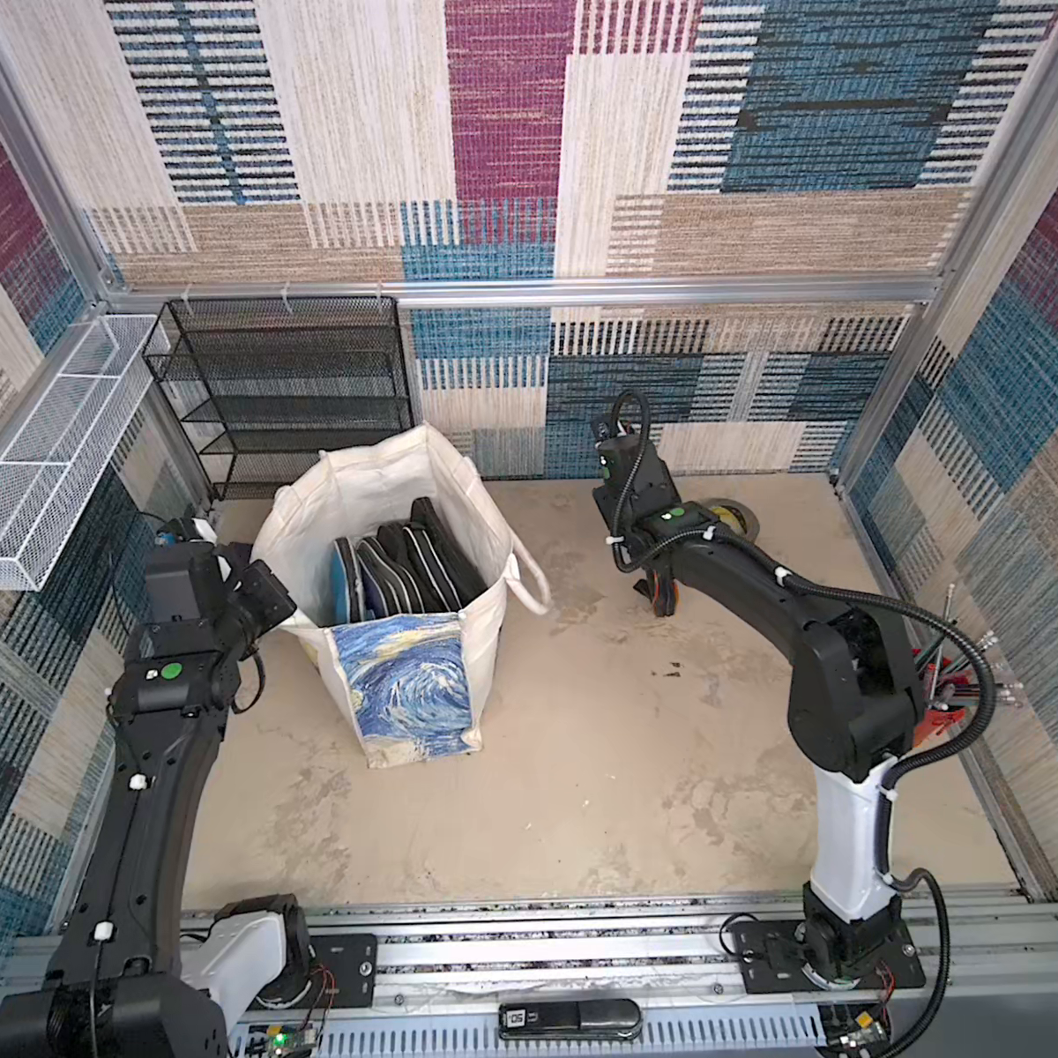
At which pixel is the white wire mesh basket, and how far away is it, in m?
(11, 532), 0.717 m
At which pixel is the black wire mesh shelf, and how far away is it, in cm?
(260, 385), 110.2 cm
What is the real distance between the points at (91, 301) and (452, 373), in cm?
52.2
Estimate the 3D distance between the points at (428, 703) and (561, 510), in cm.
49.4
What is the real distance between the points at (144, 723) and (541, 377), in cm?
80.4
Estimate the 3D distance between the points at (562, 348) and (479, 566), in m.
0.398
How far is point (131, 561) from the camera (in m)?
1.039
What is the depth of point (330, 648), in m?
0.709
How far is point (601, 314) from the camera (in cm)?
101.4
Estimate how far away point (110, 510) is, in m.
0.984
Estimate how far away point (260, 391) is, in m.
1.111
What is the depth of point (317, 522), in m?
0.906
